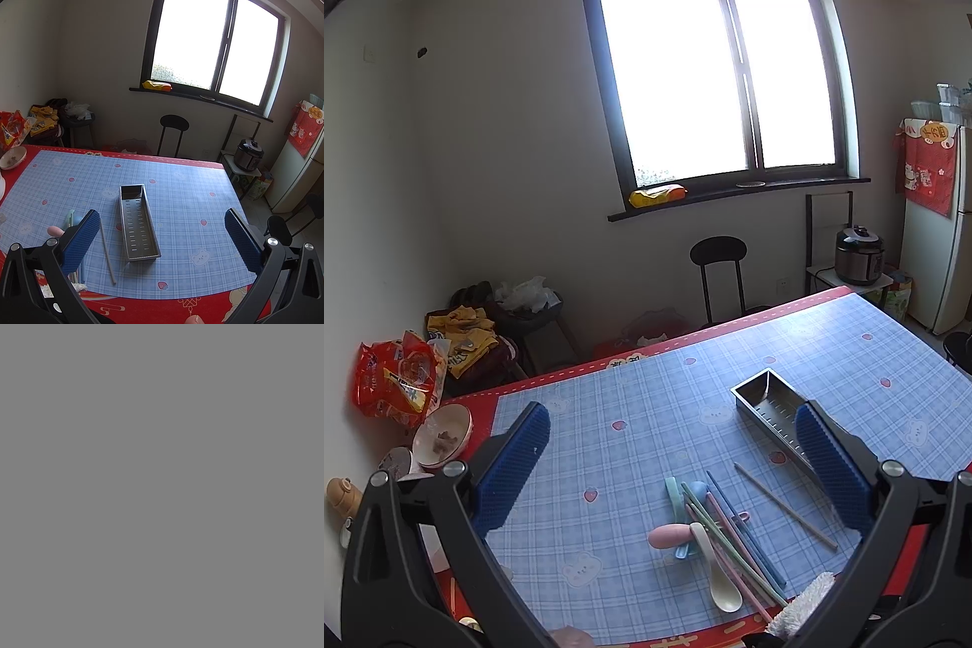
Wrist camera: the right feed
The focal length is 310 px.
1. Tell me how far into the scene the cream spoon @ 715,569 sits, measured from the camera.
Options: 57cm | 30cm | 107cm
30cm
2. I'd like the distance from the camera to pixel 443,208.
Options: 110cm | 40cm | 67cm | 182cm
110cm
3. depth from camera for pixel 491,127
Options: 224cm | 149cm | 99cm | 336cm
99cm
